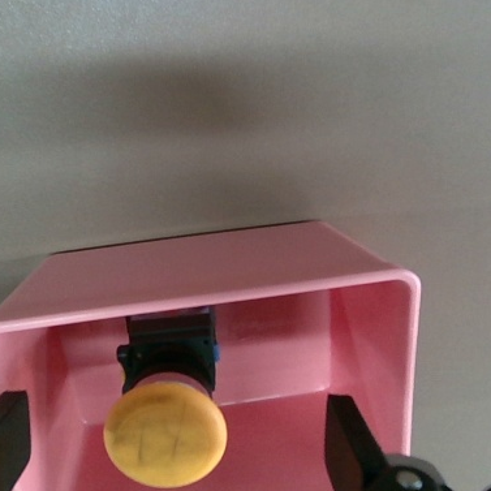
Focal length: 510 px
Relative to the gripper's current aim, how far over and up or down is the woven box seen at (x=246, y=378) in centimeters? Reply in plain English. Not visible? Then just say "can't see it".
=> can't see it
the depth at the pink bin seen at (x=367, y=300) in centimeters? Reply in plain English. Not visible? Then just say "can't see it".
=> 19.7 centimetres, roughly.
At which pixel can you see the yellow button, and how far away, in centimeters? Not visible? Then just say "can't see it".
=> (x=166, y=431), 15.4 centimetres
